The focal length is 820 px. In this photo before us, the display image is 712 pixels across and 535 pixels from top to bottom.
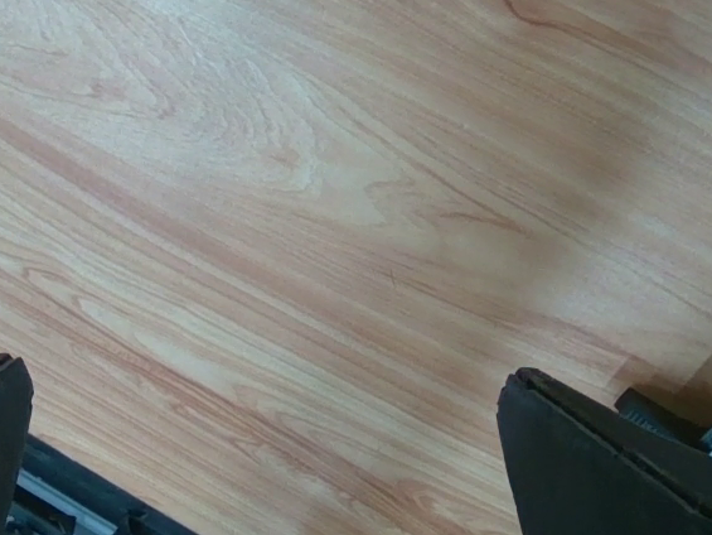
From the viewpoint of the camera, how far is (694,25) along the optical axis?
25.8 cm

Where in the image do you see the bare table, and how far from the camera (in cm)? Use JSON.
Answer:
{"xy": [224, 117], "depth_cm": 29.2}

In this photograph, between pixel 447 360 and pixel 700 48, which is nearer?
pixel 700 48

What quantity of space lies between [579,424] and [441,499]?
0.220m

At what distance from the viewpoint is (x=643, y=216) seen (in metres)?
0.277

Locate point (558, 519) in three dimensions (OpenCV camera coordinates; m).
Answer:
(0.029, 0.037, 0.121)

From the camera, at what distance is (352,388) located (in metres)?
0.315

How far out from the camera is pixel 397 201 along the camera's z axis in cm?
29.0

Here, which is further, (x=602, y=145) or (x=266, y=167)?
(x=266, y=167)

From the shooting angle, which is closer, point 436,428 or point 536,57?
point 536,57

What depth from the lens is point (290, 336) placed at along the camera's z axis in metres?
0.314

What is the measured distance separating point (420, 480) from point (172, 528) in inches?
4.84

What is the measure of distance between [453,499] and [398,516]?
0.078ft

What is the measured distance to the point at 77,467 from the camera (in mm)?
363

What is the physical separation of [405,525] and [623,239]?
0.464ft

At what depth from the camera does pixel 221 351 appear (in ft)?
1.055

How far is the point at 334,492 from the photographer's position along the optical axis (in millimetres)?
332

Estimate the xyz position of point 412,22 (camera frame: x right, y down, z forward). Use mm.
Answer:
(18, -80, 271)
